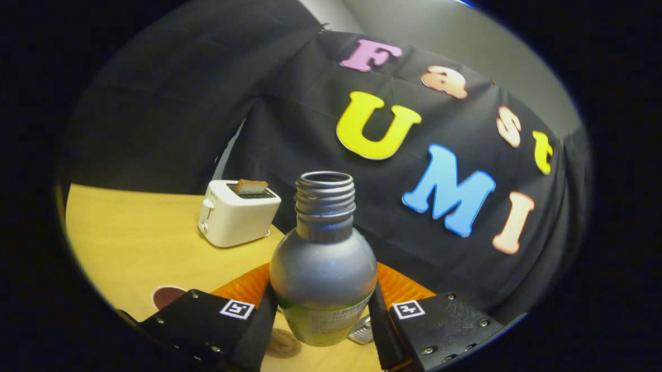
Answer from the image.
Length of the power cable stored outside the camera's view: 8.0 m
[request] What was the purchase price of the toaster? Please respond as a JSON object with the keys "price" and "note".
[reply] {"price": null, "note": "The purchase price cannot be determined from the photo."}
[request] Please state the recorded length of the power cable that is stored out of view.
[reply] The recorded length of the power cable is 8.0 m.
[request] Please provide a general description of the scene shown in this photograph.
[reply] A gripper with two black jaws is positioned around a silver, open-topped bottle above a light wooden surface. A white toaster stands on the surface behind it to the left. Colourful letters are attached to a black cloth backdrop.
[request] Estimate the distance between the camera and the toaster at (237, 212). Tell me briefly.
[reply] It's roughly 15.5 inches from the lens.
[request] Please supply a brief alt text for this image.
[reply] Gripper around a metallic bottle, with toaster and colourful letters
